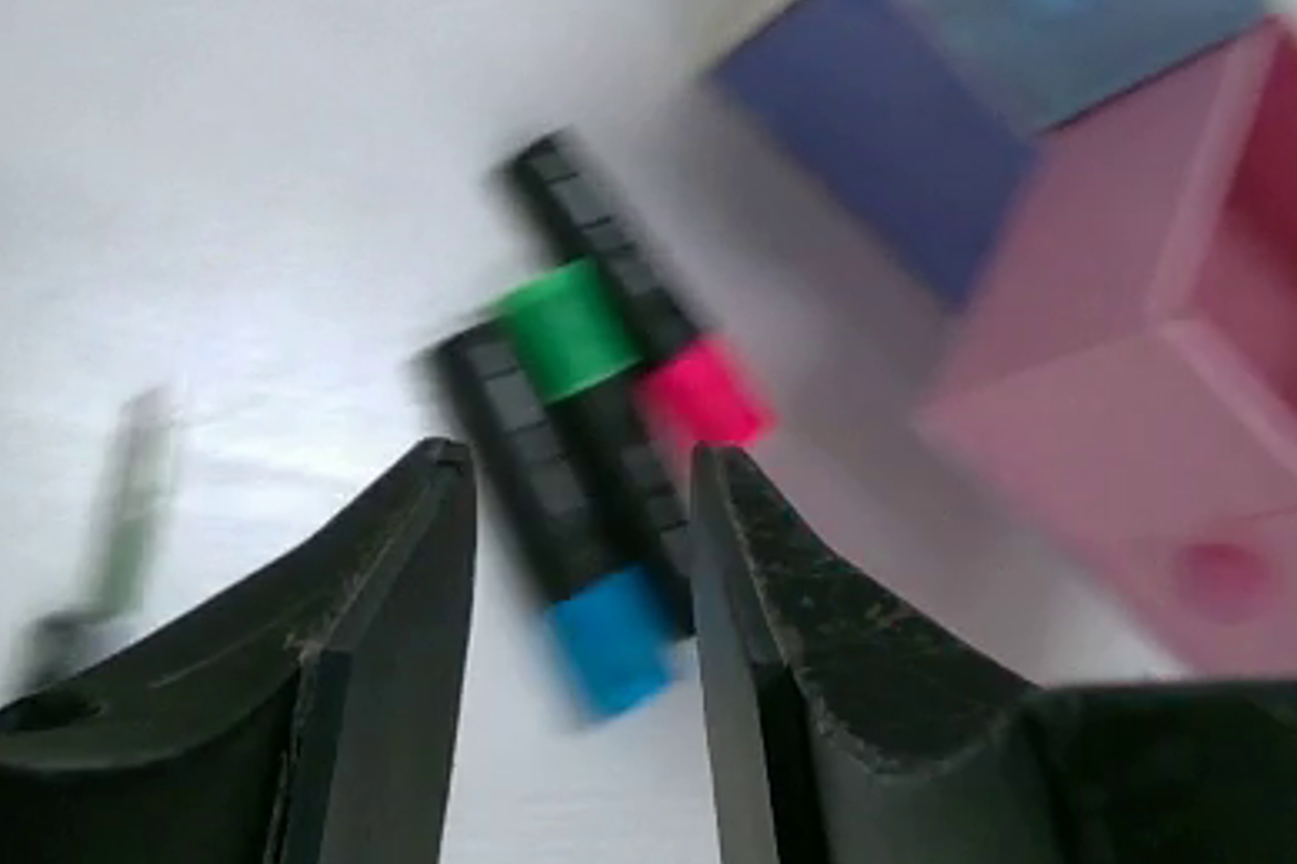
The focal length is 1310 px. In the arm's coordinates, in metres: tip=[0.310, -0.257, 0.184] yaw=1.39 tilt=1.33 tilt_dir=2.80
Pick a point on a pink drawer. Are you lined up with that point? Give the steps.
Pink drawer: at (1265, 221)
Where the gripper would land if lowered vertically: (182, 659)
Offset right in the picture ≈ 0.287 m
Offset up in the picture ≈ 0.140 m
Picture right, in the arm's axes = (cos(yaw), sin(yaw)) = (cos(1.39), sin(1.39)) = (0.180, 0.984)
Picture up, in the arm's axes = (-sin(yaw), cos(yaw)) = (-0.984, 0.180)
Move = offset right · picture right + offset up · picture up = 0.287 · (0.180, 0.984) + 0.140 · (-0.984, 0.180) = (-0.086, 0.308) m
Target = tip + move = (0.310, -0.257) + (-0.086, 0.308) = (0.224, 0.051) m
Distance to move = √((-0.086)² + 0.308²) = 0.320 m
Lined up (within 0.02 m)? 0.320 ≥ 0.02, so no
